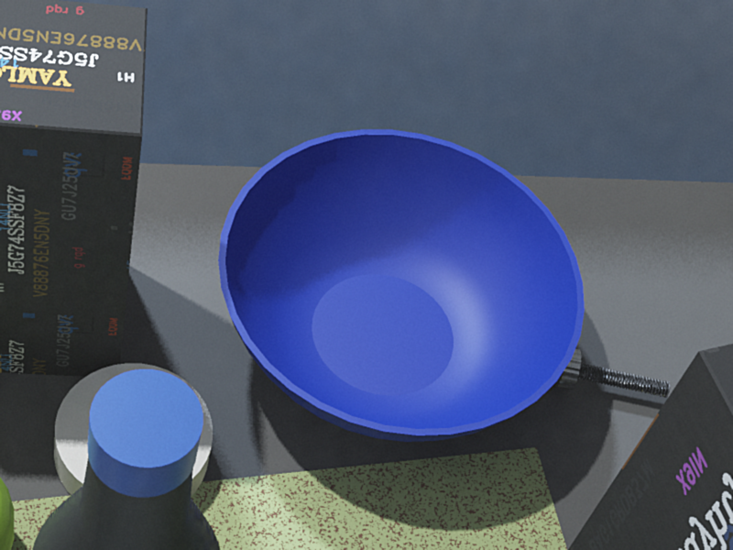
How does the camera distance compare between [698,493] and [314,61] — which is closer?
[698,493]

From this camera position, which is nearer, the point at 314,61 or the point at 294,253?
the point at 294,253

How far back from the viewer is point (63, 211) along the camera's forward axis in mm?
582

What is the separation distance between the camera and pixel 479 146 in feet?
3.482

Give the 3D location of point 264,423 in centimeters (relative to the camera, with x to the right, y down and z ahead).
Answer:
(-4.5, 6.6, 68.3)

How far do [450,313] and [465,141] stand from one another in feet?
1.129

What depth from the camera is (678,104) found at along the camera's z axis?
41.19 inches

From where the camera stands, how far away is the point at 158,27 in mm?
934

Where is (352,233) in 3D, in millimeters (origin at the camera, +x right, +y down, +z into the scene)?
(-7, -20, 738)

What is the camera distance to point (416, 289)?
736 mm

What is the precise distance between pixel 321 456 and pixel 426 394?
0.059m

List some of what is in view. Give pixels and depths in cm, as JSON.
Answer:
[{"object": "bolt", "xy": [609, 378], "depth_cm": 71.6}]

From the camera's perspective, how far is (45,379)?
675 millimetres

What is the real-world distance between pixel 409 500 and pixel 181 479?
0.268m

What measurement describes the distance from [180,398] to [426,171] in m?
0.339

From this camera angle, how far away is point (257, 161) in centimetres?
105.0

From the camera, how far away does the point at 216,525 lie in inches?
25.54
